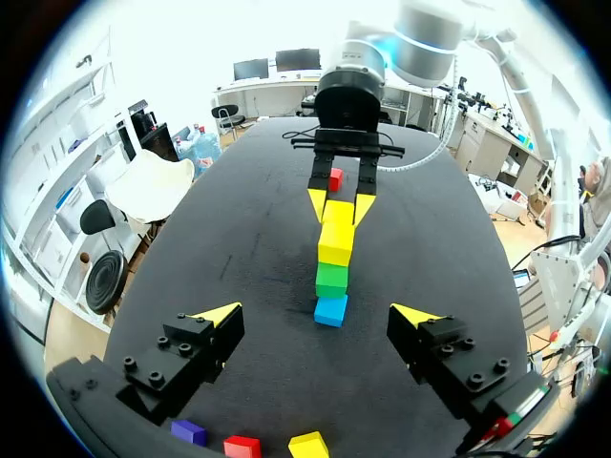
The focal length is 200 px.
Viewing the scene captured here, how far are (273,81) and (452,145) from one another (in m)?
2.374

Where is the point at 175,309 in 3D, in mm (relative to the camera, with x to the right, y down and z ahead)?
(-196, 107, 218)

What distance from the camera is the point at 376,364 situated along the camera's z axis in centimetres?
18.2

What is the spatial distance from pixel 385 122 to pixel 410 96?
52.2 centimetres

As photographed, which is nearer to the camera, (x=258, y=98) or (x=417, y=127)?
(x=417, y=127)

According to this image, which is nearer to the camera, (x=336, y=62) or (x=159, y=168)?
(x=336, y=62)

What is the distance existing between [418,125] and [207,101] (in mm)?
3011

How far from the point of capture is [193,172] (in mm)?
1078

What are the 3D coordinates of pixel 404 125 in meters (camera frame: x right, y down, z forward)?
(1.231, -1.487, 2.286)

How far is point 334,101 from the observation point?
0.548 ft

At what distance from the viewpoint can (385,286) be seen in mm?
245

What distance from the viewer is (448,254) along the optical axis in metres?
0.273

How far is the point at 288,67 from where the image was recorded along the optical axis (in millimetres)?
2121

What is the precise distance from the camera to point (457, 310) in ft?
0.695

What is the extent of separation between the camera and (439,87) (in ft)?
5.155

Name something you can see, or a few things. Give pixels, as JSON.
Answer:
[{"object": "loose yellow cube", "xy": [309, 445]}, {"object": "red cube", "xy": [242, 447]}, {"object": "purple cube", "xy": [188, 433]}]

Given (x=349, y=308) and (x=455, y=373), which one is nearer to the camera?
(x=455, y=373)

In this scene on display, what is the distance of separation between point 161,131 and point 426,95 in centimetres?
294.0
